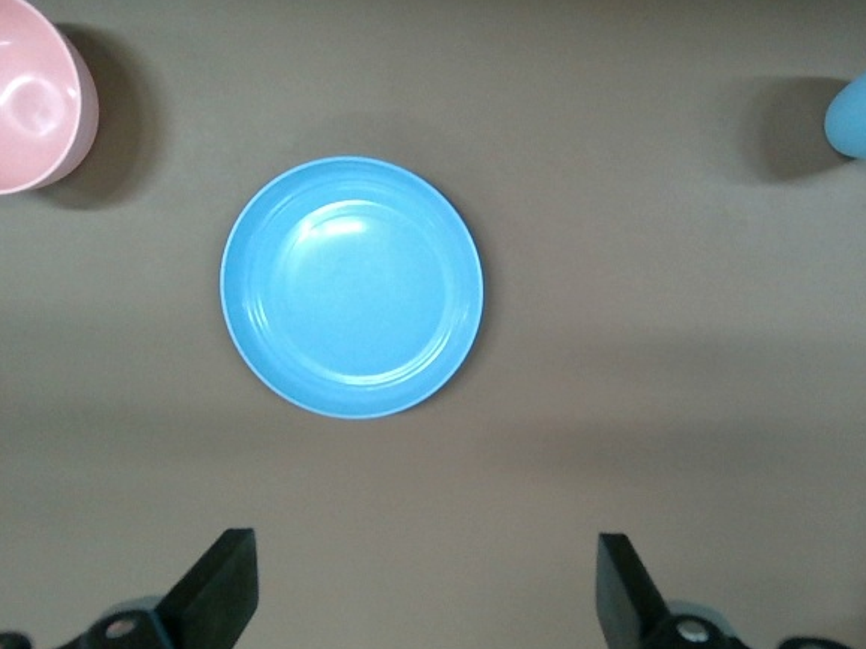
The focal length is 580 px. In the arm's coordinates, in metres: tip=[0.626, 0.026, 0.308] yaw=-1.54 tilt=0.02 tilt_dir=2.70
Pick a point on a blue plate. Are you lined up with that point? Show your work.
Blue plate: pixel (352, 280)
Going straight down, the gripper lands at: (456, 362)
Error right in the image: about -0.082 m
Error up in the image: about 0.064 m
Image right, in the arm's axes = (cos(yaw), sin(yaw)) = (cos(-1.54), sin(-1.54)) = (0.031, -1.000)
Image up, in the arm's axes = (-sin(yaw), cos(yaw)) = (1.000, 0.031)
Move = error right * image right + error up * image up = -0.082 * (0.031, -1.000) + 0.064 * (1.000, 0.031) = (0.061, 0.084) m
Target = tip + move = (0.626, 0.026) + (0.061, 0.084) = (0.687, 0.110) m
Distance to move = sqrt(0.061^2 + 0.084^2) = 0.104 m
Lined up (within 0.02 m)? 0.104 >= 0.02, so no
